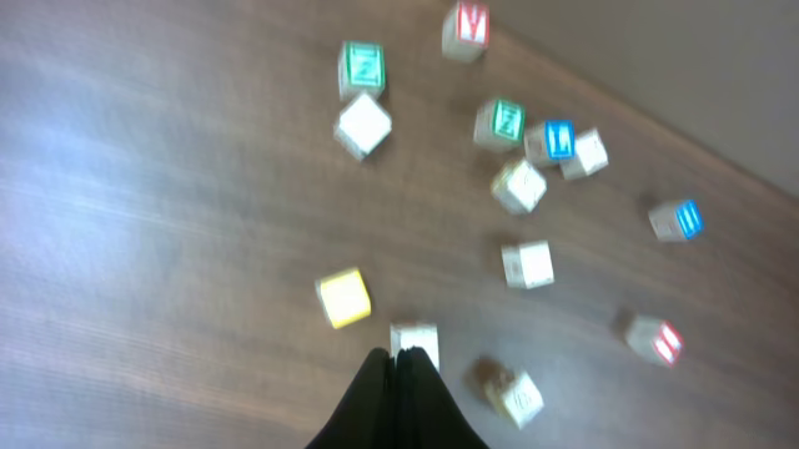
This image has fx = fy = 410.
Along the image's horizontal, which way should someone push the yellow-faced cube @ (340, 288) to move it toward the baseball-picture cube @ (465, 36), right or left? right
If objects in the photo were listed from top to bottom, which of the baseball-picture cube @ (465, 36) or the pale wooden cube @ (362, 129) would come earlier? the baseball-picture cube
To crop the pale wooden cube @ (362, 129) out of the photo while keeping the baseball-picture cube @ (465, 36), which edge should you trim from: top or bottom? bottom
